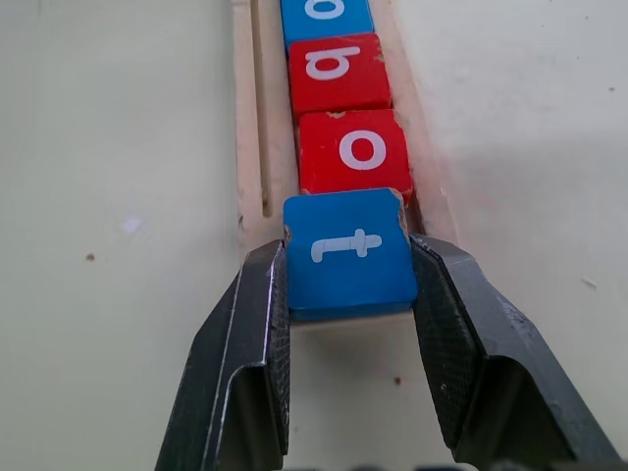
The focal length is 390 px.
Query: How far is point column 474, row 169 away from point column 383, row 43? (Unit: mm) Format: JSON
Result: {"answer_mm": 57}
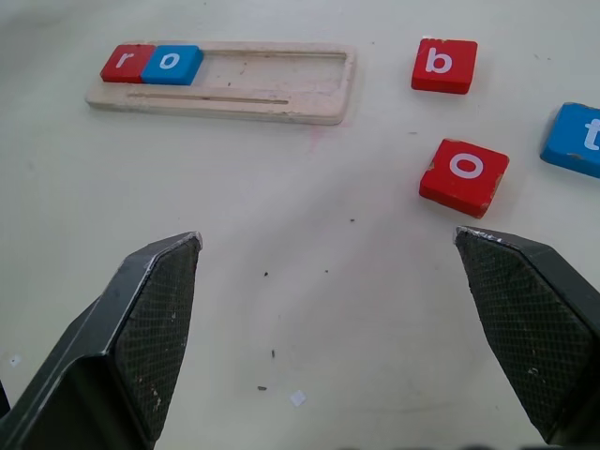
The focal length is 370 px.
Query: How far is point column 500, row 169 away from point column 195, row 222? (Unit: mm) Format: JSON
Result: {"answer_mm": 142}
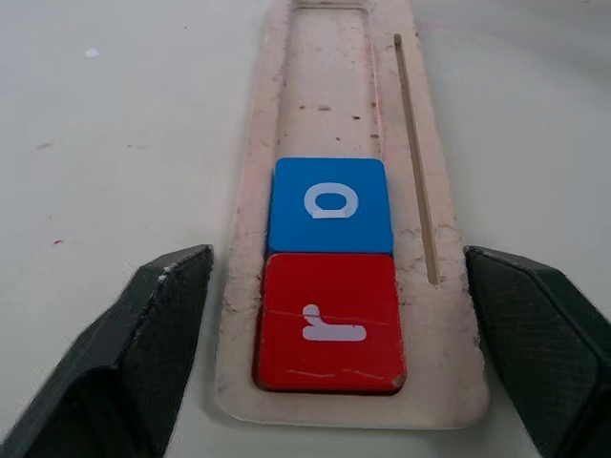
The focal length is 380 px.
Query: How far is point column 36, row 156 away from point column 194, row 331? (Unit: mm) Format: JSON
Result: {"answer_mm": 78}
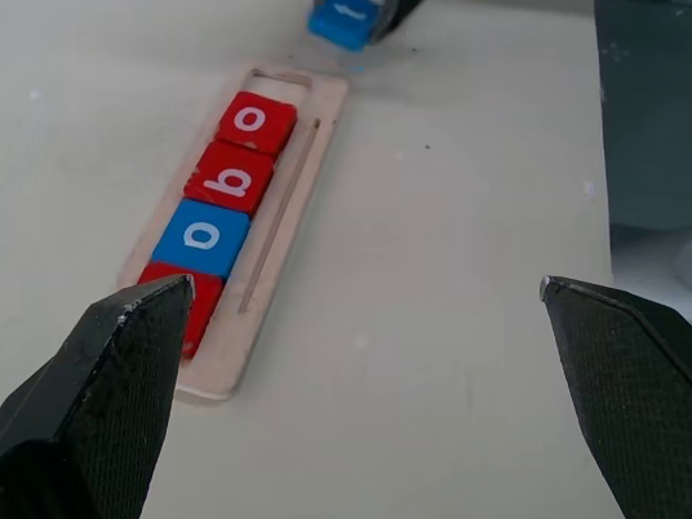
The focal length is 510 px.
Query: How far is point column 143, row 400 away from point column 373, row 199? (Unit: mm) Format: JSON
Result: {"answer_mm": 160}
